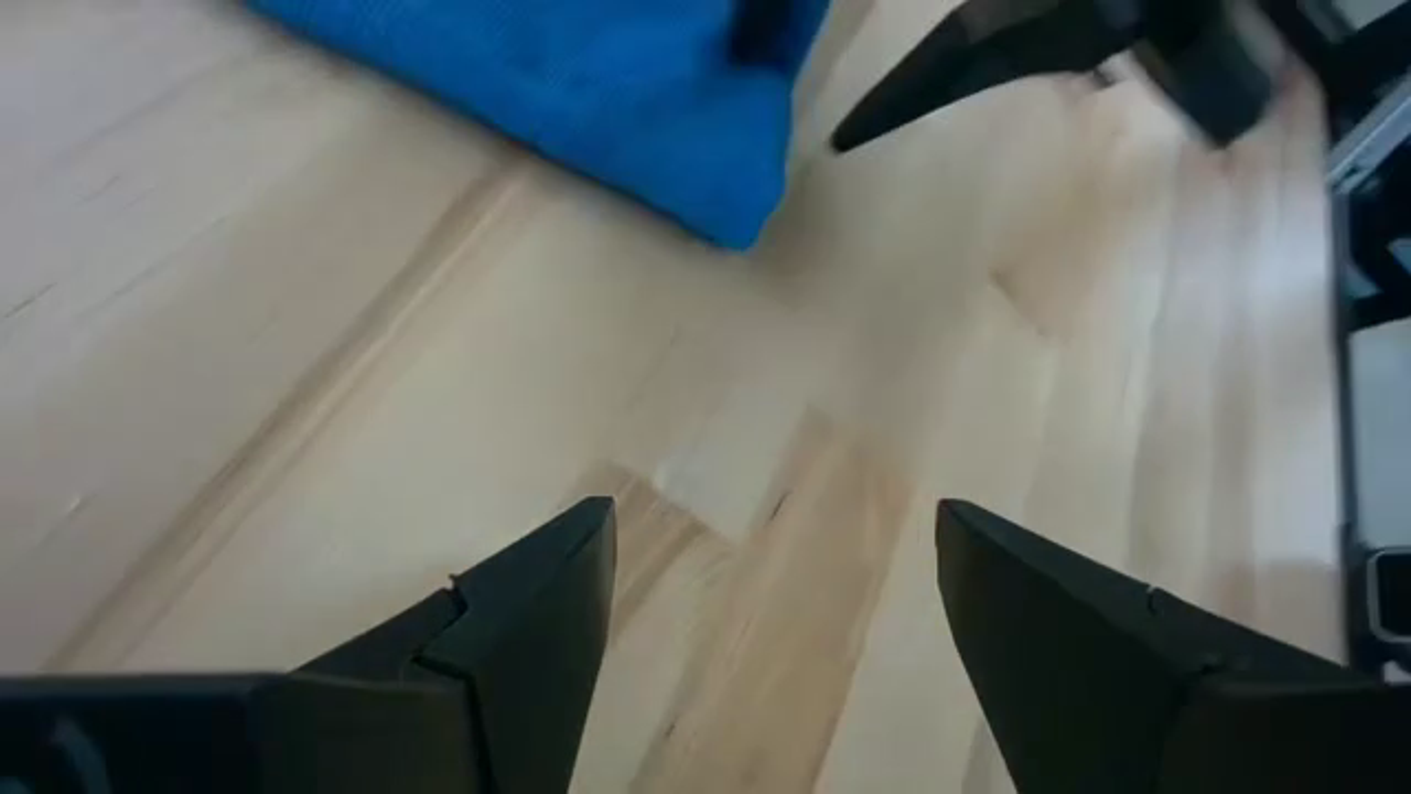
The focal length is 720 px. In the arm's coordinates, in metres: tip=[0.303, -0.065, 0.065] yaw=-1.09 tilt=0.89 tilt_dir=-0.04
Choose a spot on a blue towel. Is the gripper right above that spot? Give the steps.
Blue towel: pixel (640, 87)
Where the gripper would land: (613, 580)
Error right in the picture ≈ -0.009 m (measured parallel to the ground, though from here the point appears right of the landing spot)
Error up in the picture ≈ 0.121 m
Picture right, in the arm's axes = (cos(yaw), sin(yaw)) = (cos(-1.09), sin(-1.09)) = (0.462, -0.887)
Picture up, in the arm's axes = (-sin(yaw), cos(yaw)) = (0.887, 0.462)
Move = error right · picture right + error up · picture up = -0.009 · (0.462, -0.887) + 0.121 · (0.887, 0.462) = (0.103, 0.064) m
Target = tip + move = (0.303, -0.065) + (0.103, 0.064) = (0.406, -0.001) m
Distance to move = √(0.103² + 0.064²) = 0.121 m
Lined up (within 0.02 m)? 0.121 ≥ 0.02, so no
